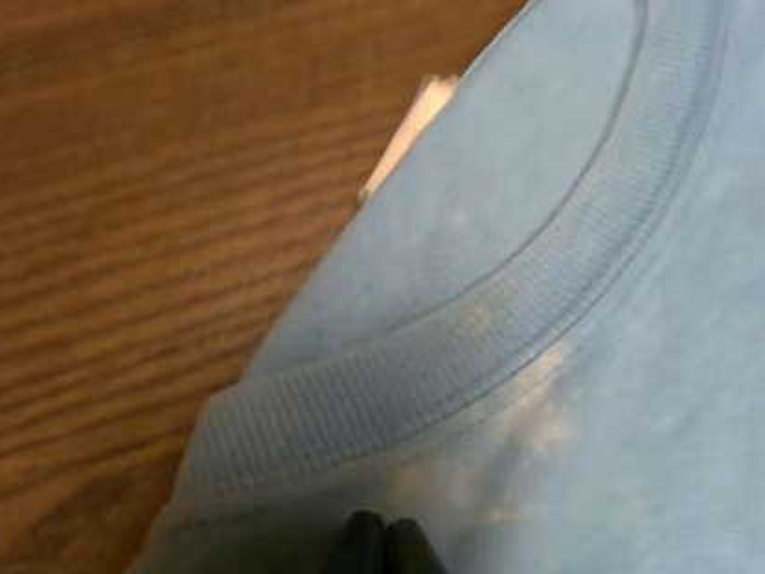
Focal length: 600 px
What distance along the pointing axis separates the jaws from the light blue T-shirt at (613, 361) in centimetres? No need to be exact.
3 cm
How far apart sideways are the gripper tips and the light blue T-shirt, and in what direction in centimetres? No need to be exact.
Right: 4 cm
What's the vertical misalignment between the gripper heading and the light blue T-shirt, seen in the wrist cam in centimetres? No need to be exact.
Up: 2 cm
